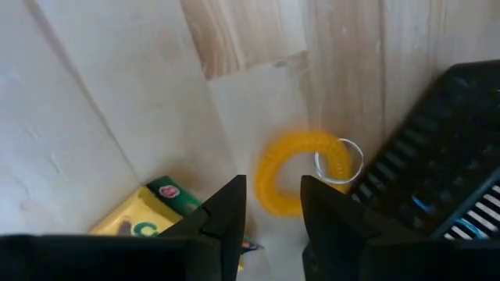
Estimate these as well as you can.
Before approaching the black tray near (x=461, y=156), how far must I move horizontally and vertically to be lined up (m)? Right by 0.066 meters, up by 0.019 meters.
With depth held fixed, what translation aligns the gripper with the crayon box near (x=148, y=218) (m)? Left by 0.056 meters, down by 0.016 meters.
